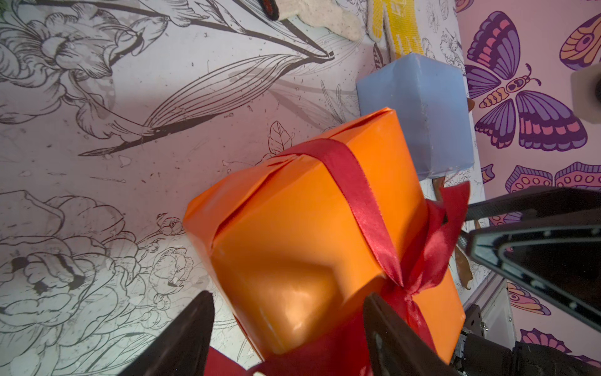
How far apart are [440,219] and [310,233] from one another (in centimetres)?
10.7

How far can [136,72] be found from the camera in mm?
161

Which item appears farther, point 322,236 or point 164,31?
point 164,31

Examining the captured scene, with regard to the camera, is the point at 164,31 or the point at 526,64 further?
the point at 526,64

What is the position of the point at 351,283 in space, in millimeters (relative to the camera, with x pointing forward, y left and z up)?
(103, -29, -46)

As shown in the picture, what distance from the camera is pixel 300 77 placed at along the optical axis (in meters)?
0.244

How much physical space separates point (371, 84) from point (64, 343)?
14.06 inches

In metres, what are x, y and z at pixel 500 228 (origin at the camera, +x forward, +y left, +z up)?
(0.115, -0.114, -0.022)

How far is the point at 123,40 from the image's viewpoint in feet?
0.520

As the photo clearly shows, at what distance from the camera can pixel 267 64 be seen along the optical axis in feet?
0.731

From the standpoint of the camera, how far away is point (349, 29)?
0.289 metres

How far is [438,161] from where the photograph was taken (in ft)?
0.772

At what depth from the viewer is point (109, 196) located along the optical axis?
0.147 m

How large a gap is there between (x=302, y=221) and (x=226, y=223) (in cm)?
3.2

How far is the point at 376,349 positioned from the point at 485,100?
0.694 meters

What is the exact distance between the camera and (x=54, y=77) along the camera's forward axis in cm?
13.7

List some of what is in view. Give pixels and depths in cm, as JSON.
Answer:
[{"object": "light blue gift box", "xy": [419, 114], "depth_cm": 23.2}]

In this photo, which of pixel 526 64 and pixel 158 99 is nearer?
pixel 158 99
